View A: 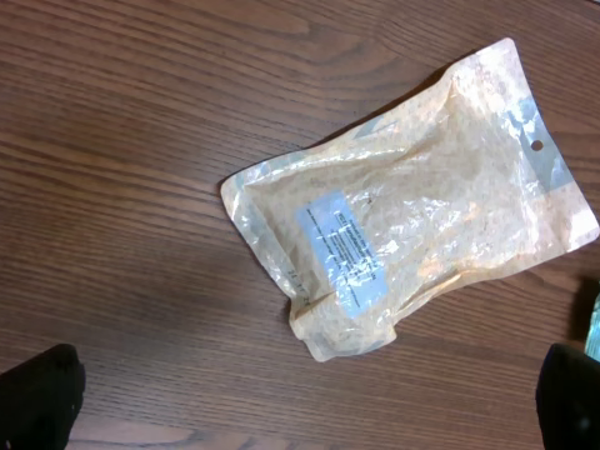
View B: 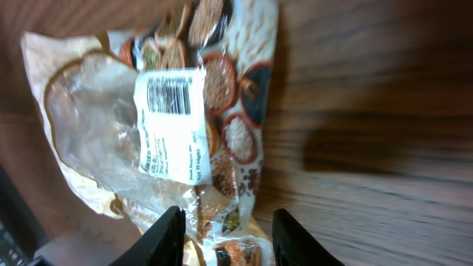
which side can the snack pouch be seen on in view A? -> right
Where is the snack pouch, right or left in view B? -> left
